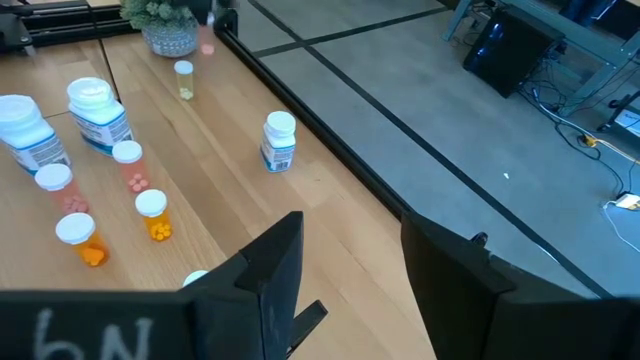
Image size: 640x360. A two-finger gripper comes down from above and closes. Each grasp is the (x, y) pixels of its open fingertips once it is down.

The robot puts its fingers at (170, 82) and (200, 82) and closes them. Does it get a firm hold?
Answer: Yes

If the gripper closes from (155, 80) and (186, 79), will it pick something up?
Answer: No

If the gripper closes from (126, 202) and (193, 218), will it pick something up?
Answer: Yes

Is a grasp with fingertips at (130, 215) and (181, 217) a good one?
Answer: Yes

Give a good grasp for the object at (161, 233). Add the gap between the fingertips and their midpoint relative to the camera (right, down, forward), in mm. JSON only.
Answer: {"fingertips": [[130, 225], [180, 209]], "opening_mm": 48, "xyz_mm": [-165, 40, 321]}

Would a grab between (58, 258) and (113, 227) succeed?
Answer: Yes

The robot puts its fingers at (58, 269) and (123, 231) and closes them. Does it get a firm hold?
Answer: Yes

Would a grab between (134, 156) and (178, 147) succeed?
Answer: No

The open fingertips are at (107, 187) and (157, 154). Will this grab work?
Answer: Yes

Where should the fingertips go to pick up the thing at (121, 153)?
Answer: [[108, 175], [156, 162]]

